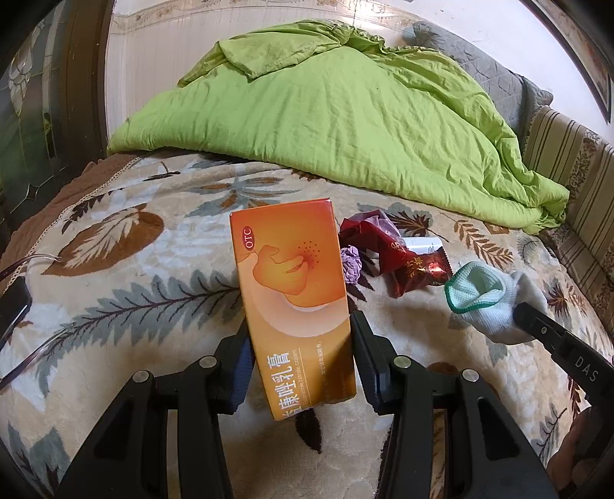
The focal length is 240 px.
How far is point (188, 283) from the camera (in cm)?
18.7
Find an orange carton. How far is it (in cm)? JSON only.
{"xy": [286, 247], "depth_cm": 10.0}
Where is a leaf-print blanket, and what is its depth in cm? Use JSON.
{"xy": [141, 290], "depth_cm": 17.1}
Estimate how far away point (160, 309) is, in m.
0.162
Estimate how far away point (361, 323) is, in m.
0.104
